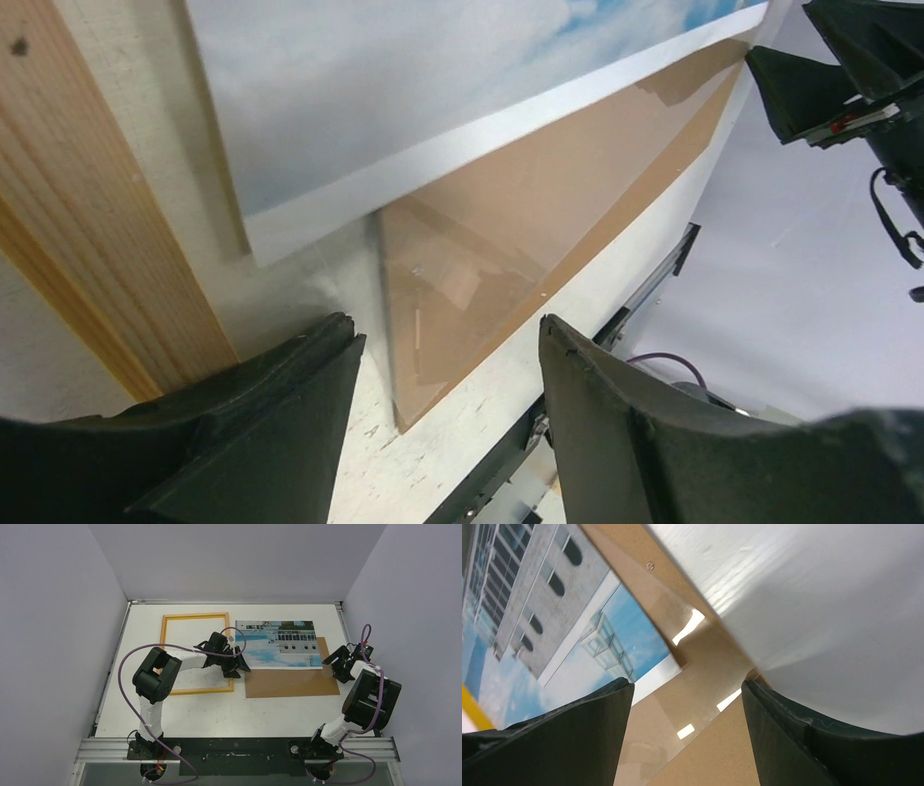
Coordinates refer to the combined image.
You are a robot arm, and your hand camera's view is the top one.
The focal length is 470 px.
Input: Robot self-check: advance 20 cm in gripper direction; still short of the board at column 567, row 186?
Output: nope
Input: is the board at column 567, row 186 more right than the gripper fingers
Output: yep
